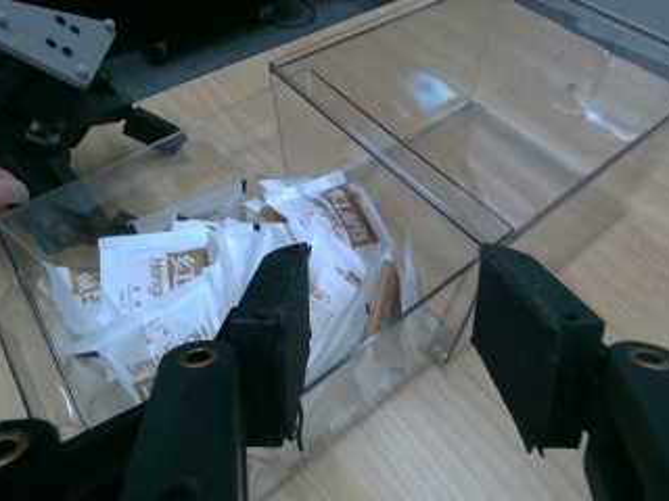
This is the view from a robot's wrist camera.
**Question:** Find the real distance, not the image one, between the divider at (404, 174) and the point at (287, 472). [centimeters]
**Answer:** approx. 15.1 centimetres

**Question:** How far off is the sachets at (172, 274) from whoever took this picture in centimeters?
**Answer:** approx. 21.8 centimetres

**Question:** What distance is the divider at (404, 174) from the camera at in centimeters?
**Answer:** approx. 18.9 centimetres

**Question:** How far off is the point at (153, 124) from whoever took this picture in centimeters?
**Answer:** approx. 33.6 centimetres

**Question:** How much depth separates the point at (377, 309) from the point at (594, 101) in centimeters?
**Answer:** approx. 9.6 centimetres

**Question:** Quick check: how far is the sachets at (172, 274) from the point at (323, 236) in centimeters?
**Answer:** approx. 7.4 centimetres

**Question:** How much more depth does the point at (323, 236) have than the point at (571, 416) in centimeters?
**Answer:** approx. 15.7 centimetres

